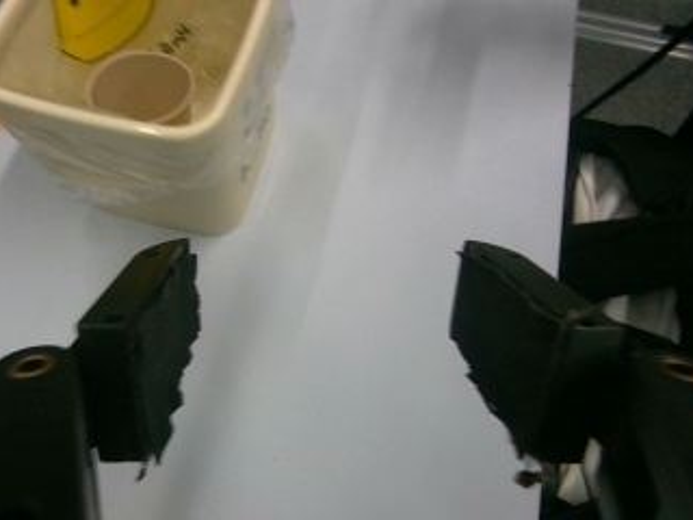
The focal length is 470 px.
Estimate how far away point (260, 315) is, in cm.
36.4
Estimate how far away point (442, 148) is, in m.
0.414
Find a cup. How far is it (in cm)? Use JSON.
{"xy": [144, 87], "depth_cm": 36.3}
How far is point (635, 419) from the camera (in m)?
0.061
